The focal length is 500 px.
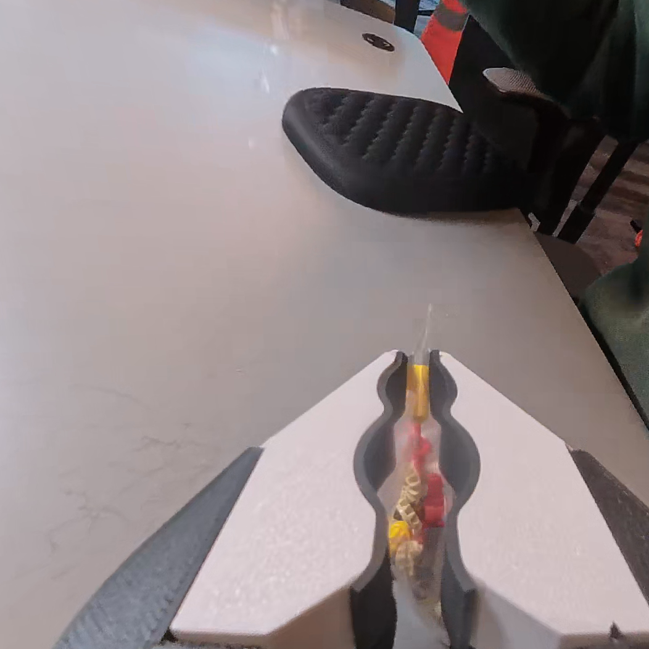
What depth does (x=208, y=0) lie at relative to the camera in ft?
1.63

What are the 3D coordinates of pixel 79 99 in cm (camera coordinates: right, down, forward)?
(-12.7, -11.7, 33.2)

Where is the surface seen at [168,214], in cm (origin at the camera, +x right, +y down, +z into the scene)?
(-7.2, -4.9, 27.9)

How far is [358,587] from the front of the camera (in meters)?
0.07

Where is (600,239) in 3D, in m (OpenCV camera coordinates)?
(1.195, -0.352, 2.022)

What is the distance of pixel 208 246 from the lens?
0.880 feet

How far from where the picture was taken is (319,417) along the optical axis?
0.10 metres

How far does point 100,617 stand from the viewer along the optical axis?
0.220ft

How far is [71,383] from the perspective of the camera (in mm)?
196

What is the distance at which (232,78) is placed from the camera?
16.04 inches

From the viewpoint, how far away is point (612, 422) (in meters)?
0.24

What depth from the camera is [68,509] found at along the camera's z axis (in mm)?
162
